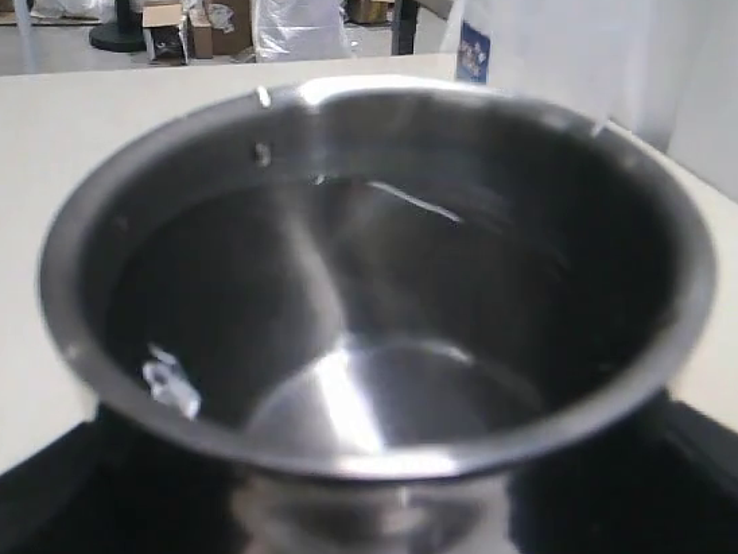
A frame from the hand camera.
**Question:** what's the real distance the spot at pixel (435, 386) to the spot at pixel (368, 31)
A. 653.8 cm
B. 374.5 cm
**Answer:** B

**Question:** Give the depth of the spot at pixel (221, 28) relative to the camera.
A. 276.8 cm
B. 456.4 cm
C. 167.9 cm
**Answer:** A

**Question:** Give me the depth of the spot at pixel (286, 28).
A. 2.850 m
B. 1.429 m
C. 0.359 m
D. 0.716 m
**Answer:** A

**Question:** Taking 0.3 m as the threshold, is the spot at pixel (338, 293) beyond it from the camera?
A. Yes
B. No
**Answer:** B

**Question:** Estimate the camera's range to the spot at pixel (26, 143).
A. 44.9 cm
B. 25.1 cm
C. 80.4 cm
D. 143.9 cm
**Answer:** A

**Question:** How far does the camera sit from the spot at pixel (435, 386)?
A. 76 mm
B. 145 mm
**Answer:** B

